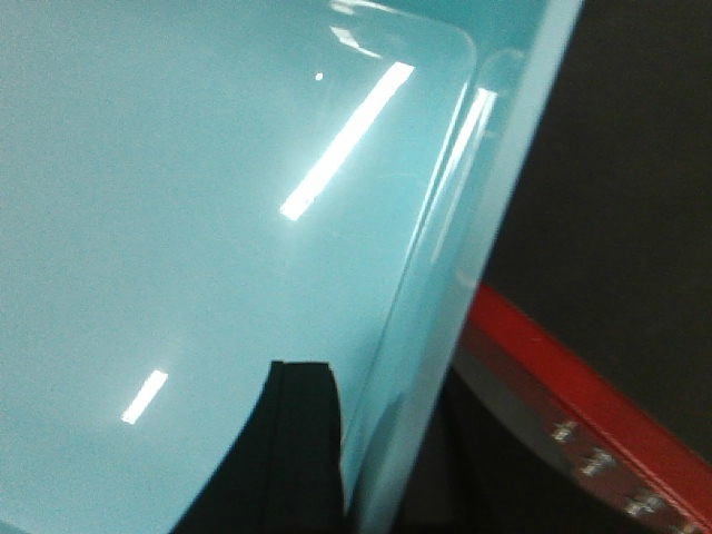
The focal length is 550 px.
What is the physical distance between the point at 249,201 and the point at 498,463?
12.9 centimetres

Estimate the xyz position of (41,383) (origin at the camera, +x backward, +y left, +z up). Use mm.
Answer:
(-191, 109, -46)

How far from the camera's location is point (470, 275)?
99mm

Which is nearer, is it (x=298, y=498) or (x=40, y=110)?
(x=298, y=498)

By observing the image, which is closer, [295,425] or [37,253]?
[295,425]

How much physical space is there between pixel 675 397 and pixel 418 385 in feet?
1.160

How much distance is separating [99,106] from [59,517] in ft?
0.465

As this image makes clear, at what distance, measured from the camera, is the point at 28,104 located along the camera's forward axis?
0.189 m

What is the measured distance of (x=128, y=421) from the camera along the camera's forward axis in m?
0.189

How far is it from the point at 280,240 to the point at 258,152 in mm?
30

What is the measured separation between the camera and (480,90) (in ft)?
0.553

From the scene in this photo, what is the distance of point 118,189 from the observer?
187mm

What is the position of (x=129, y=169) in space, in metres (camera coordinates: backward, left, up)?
(-0.186, 0.076, 0.027)

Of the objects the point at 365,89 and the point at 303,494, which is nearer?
the point at 303,494

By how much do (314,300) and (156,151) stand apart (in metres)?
0.073

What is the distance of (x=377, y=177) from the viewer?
0.184 metres

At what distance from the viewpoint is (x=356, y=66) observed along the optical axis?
7.03 inches

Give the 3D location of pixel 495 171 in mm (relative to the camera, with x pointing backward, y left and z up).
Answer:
(-99, -25, 14)

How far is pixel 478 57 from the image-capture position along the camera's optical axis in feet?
0.560

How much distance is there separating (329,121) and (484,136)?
5.2cm

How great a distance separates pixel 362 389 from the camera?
18.2 centimetres
